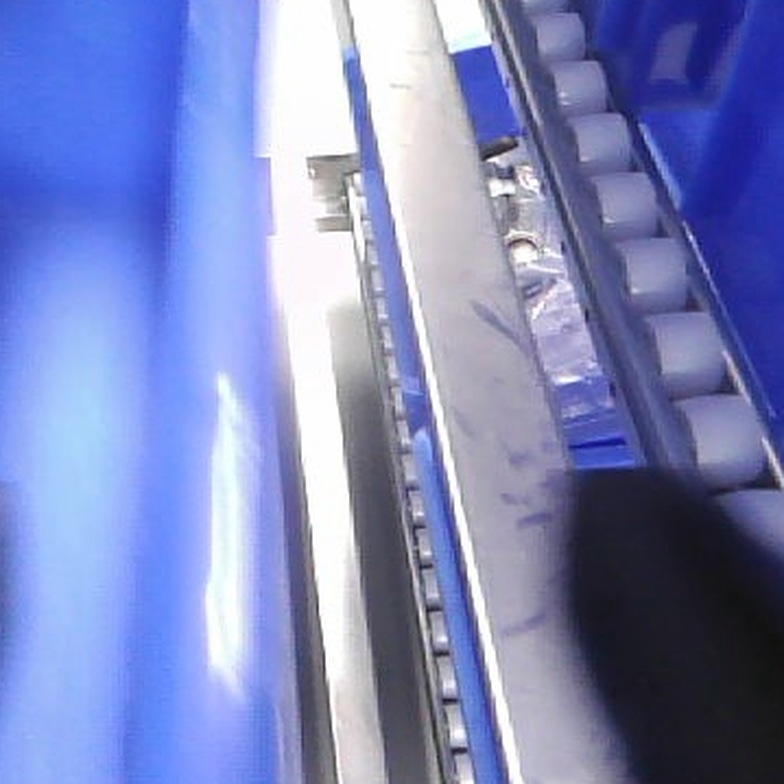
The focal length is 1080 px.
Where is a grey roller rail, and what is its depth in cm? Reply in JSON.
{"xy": [501, 448], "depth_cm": 33.0}
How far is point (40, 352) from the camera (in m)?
0.362
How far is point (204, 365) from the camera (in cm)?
17.9
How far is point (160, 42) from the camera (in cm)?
34.7
